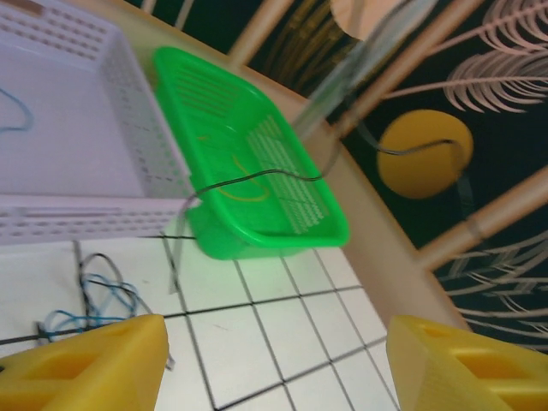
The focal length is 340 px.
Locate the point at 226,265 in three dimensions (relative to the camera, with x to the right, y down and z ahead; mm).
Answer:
(-61, 77, 452)

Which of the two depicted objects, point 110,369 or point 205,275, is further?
point 205,275

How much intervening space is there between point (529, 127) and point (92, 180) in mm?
657

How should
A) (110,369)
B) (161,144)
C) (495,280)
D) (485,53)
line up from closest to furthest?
1. (110,369)
2. (161,144)
3. (495,280)
4. (485,53)

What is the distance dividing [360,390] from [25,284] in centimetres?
42.3

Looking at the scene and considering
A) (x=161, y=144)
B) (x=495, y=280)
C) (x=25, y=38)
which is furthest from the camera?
(x=495, y=280)

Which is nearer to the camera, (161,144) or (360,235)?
(161,144)

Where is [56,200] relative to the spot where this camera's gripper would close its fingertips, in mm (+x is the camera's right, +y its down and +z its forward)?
(-168, -39, 164)

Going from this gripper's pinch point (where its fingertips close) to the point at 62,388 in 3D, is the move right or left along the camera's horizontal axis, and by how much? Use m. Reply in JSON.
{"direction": "left", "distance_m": 0.038}

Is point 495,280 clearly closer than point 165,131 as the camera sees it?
No

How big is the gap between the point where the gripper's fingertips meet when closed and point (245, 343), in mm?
325

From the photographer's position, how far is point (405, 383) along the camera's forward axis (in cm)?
8.3

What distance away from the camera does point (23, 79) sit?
1.371ft

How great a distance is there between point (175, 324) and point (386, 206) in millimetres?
501

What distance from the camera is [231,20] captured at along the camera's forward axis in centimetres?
58.2

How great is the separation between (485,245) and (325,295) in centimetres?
29.0

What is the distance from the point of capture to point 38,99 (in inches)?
16.31

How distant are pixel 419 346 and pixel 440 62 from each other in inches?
28.43

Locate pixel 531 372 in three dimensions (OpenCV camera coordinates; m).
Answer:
(0.048, 0.031, 0.063)

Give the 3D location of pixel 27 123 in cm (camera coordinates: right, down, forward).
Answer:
(-27.9, -9.6, 38.3)

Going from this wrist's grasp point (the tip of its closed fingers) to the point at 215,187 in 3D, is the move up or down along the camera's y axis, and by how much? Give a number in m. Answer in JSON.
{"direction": "up", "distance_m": 0.057}

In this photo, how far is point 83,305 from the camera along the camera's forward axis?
30.4 centimetres

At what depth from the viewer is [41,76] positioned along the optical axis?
44.2cm

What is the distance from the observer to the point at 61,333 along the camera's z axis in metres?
0.278

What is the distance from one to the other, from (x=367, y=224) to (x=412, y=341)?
2.182 feet

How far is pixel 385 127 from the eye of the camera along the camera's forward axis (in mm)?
721

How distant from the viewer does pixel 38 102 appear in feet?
1.350
